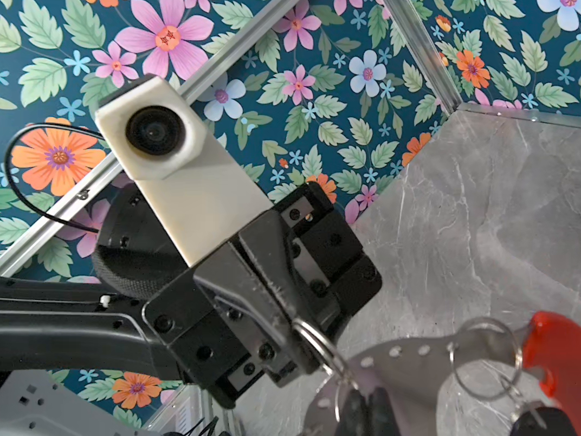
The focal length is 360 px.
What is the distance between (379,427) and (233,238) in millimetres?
119

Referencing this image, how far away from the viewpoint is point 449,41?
0.669m

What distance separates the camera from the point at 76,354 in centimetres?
29.2

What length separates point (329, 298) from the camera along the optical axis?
0.179m

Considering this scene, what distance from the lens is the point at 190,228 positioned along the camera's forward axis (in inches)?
7.78

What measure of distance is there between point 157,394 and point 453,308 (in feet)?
2.187

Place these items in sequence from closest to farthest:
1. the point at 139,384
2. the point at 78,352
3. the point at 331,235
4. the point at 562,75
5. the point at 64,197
1. the point at 331,235
2. the point at 78,352
3. the point at 562,75
4. the point at 64,197
5. the point at 139,384

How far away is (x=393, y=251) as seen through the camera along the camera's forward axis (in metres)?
0.625

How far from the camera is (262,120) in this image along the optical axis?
739 mm

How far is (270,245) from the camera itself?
0.158 meters

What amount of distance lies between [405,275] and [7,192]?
25.42 inches

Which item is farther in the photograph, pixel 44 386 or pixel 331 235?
pixel 44 386

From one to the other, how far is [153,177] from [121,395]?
0.804 m

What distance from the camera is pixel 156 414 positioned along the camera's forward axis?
0.863 m

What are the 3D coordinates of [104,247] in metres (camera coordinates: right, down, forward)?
(-0.113, 0.016, 0.263)

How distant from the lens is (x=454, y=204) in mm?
581

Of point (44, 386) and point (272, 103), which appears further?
point (272, 103)

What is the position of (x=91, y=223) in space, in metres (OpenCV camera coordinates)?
(-0.337, 0.005, 0.729)

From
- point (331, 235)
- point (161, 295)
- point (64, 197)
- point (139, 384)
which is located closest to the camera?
point (161, 295)

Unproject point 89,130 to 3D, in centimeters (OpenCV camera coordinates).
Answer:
(-29.1, -12.6, 61.8)

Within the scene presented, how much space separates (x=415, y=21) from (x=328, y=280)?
0.705 m

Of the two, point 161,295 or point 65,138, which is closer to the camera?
point 161,295

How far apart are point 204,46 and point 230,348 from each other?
0.605 metres
